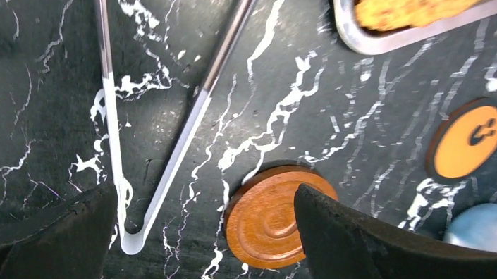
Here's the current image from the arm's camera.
In the wrist camera image, does the orange smiley coaster at x=469, y=137 need to be moved right or left to be at the silver tray at x=369, y=43?
Answer:
left
Which is it in the photo: is the orange smiley coaster at x=469, y=137 to the left or to the right of the brown saucer at x=261, y=231?
Answer:
right
To drag the silver tray at x=369, y=43 across to the brown saucer at x=261, y=231, does it go up or down in the image?
Answer:
down
